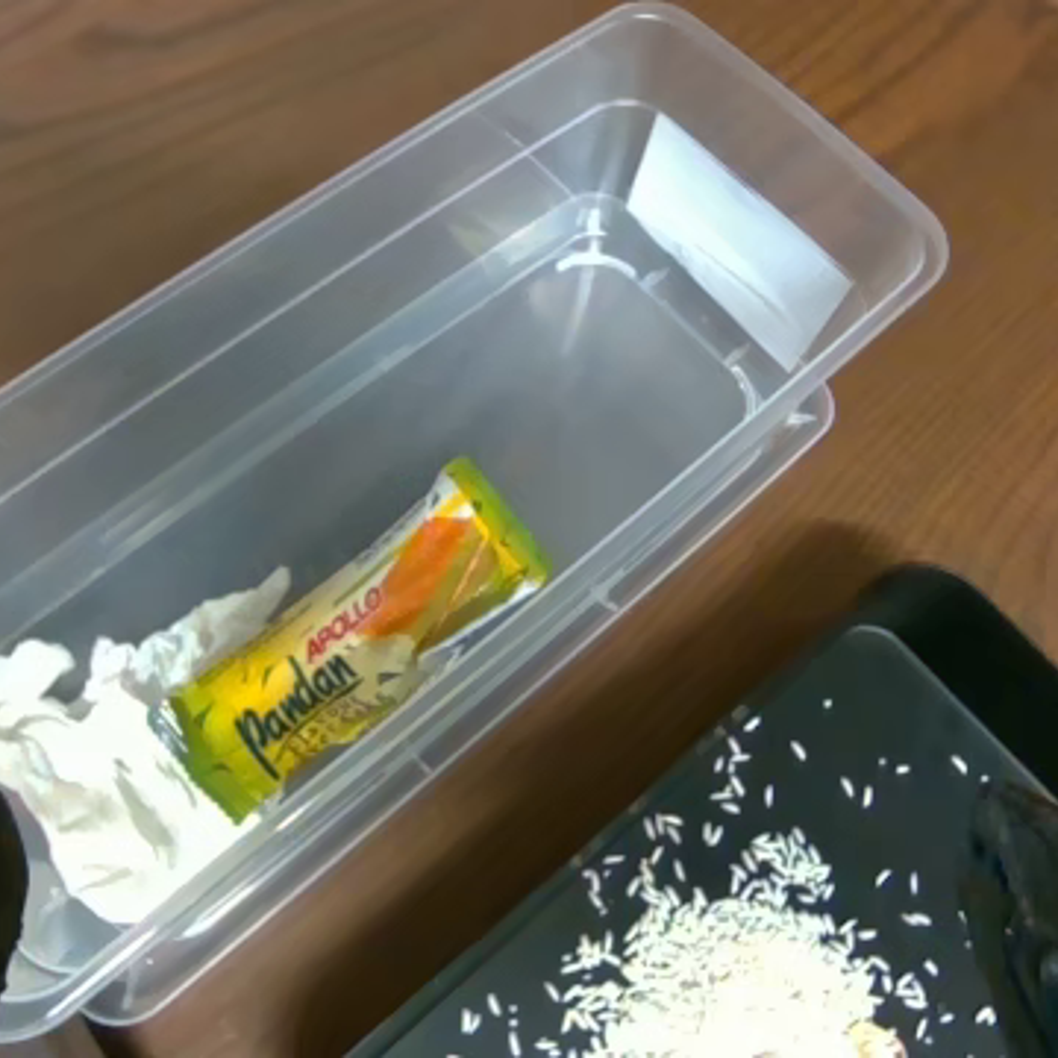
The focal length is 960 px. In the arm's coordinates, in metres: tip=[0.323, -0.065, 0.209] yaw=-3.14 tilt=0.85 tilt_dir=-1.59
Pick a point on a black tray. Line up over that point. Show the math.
Black tray: at (930, 709)
Spot straight below the gripper: (455, 930)
Error right in the picture ≈ 0.160 m
Error up in the picture ≈ 0.071 m
Picture right, in the arm's axes = (cos(yaw), sin(yaw)) = (cos(-3.14), sin(-3.14)) = (-1.000, -0.002)
Picture up, in the arm's axes = (-sin(yaw), cos(yaw)) = (0.002, -1.000)
Move = error right · picture right + error up · picture up = 0.160 · (-1.000, -0.002) + 0.071 · (0.002, -1.000) = (-0.160, -0.071) m
New position = tip + move = (0.323, -0.065) + (-0.160, -0.071) = (0.163, -0.136) m
Distance to move = √((-0.160)² + (-0.071)²) = 0.175 m
Lined up before moving (within 0.02 m)? 0.175 ≥ 0.02, so no
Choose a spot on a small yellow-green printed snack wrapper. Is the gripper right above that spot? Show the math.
Small yellow-green printed snack wrapper: at (315, 680)
Spot straight below the gripper: (455, 930)
Error right in the picture ≈ -0.045 m
Error up in the picture ≈ 0.072 m
Picture right, in the arm's axes = (cos(yaw), sin(yaw)) = (cos(-3.14), sin(-3.14)) = (-1.000, -0.002)
Picture up, in the arm's axes = (-sin(yaw), cos(yaw)) = (0.002, -1.000)
Move = error right · picture right + error up · picture up = -0.045 · (-1.000, -0.002) + 0.072 · (0.002, -1.000) = (0.045, -0.072) m
New position = tip + move = (0.323, -0.065) + (0.045, -0.072) = (0.368, -0.137) m
Distance to move = √(0.045² + (-0.072)²) = 0.085 m
Lined up (within 0.02 m)? 0.085 ≥ 0.02, so no
